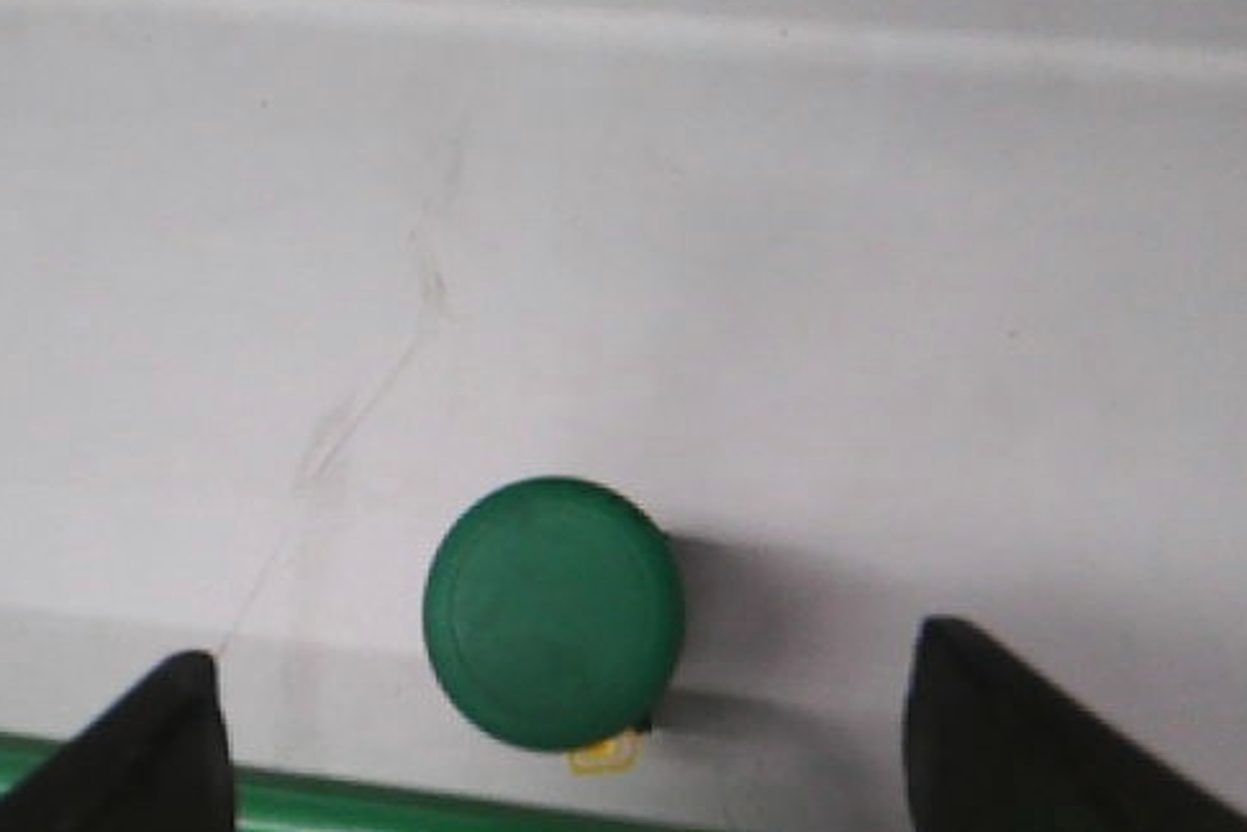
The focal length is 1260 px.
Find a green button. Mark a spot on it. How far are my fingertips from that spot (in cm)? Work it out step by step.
Where the fingertips would meet: at (586, 733), depth ~ 11.7 cm
Green button: at (552, 594), depth ~ 18.6 cm
Forward = object depth - fingertip depth = 18.6 - 11.7 = 6.9 cm
Right of the fingertips ~ -0.3 cm
Down from the fingertips ~ -0.1 cm
Total distance = sqrt(forward**2 + right**2 + down**2) = sqrt(6.9**2 + (-0.3)**2 + (-0.1)**2) = 6.9 cm
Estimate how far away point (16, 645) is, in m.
0.27
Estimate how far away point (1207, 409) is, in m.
0.26
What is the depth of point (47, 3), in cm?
30.8
